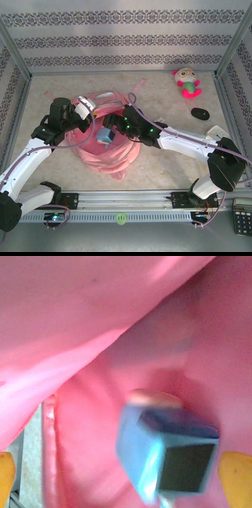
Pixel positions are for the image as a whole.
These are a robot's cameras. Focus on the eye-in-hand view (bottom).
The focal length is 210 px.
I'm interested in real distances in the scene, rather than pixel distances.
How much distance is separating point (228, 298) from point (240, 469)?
11.4 centimetres

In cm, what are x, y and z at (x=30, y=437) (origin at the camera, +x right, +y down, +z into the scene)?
(-24.4, 14.2, 51.3)

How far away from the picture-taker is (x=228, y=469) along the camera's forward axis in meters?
0.089

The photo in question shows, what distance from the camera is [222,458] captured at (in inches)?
3.69

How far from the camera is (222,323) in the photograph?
14.8cm

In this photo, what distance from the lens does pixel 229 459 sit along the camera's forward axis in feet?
0.289

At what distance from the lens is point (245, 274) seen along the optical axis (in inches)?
5.40

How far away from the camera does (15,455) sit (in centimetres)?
58.2

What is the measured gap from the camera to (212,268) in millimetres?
148

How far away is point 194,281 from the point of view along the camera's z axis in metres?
0.154

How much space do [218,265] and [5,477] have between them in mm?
178

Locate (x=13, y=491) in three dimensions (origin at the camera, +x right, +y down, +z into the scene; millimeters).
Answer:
(-327, 316, 574)

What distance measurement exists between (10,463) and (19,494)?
588mm

